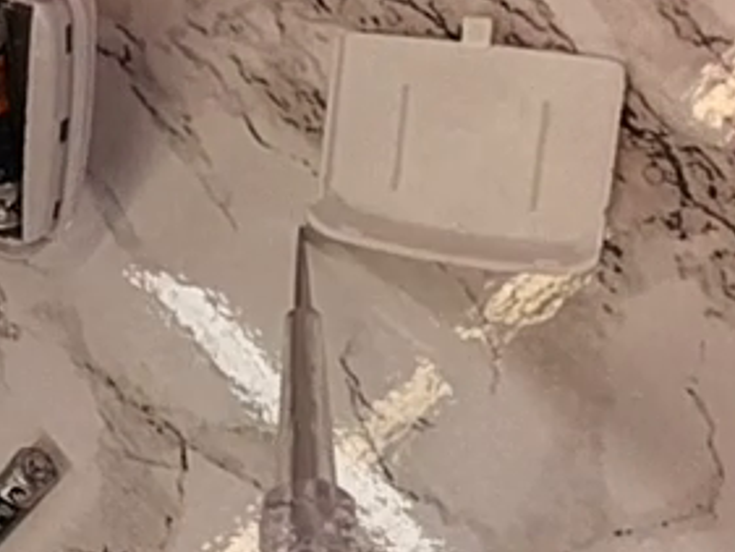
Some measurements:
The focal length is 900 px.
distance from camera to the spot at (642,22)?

That's 5.4 inches.

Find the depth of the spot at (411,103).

5.8 inches from the camera.

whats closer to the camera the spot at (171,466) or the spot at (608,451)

The spot at (608,451) is nearer the lens.

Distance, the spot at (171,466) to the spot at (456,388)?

That's roughly 2.4 inches.

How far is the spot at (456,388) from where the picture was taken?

Approximately 6.0 inches.

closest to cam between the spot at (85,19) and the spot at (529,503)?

The spot at (85,19) is the nearer one.

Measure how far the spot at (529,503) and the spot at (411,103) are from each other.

It's about 2.8 inches.

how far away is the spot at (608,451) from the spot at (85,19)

Looks like 4.3 inches.

